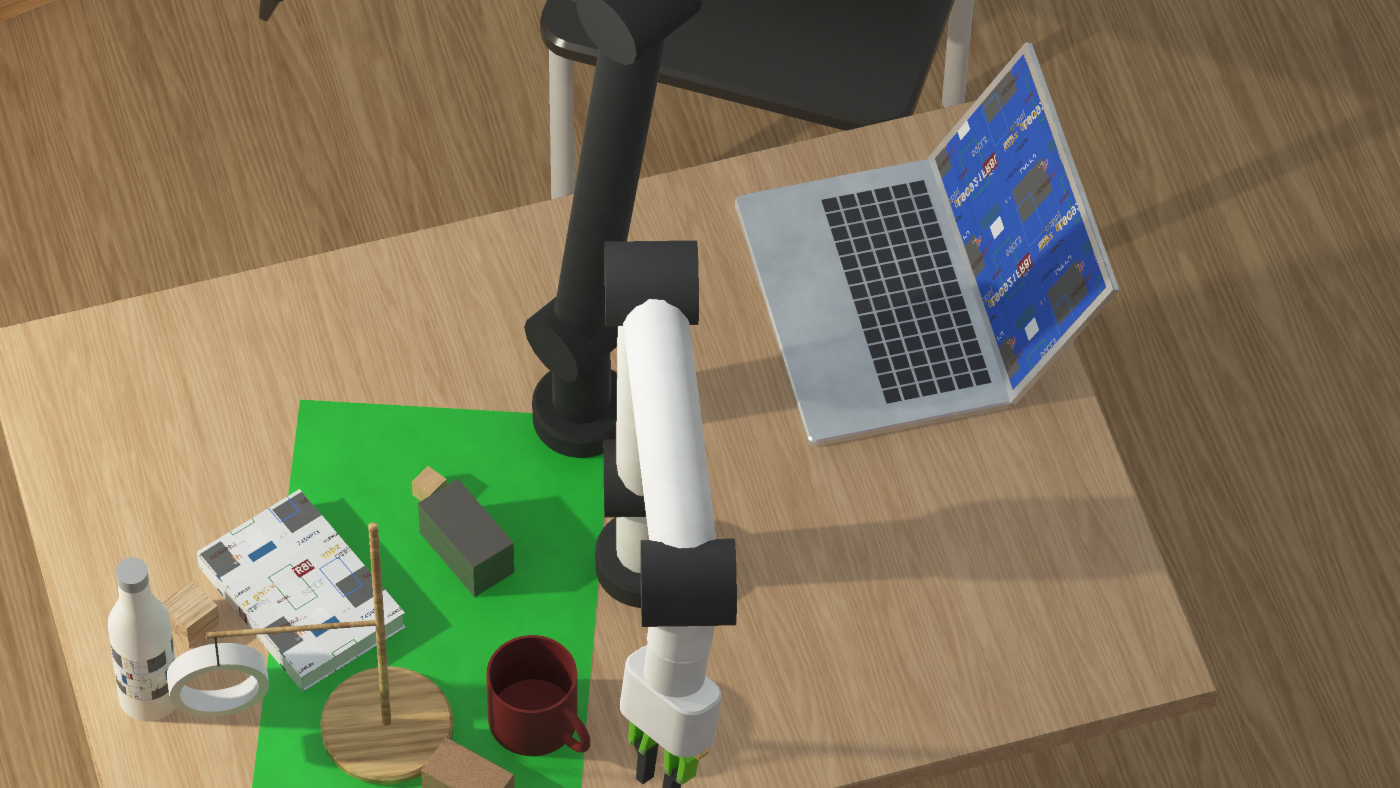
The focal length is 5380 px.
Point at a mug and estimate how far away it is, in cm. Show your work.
Location: (534, 697)
Endpoints: (532, 635), (541, 755)
Span in the image = √((541 - 532)² + (755 - 635)²) = 120 px
Physical span ≈ 11.7 cm
Depth = focal length × physical span / span in the image = 5380 × 11.7 / 120 = 524.5 cm
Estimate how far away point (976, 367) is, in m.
5.509
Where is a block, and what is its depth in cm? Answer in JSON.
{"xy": [427, 483], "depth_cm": 540.7}
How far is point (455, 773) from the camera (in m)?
5.200
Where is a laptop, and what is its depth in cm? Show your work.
Location: (932, 270)
Endpoints: (768, 313), (1087, 200)
Span in the image = √((1087 - 768)² + (313 - 200)²) = 338 px
Physical span ≈ 36.0 cm
Depth = focal length × physical span / span in the image = 5380 × 36.0 / 338 = 573.0 cm
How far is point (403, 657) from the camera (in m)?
5.321
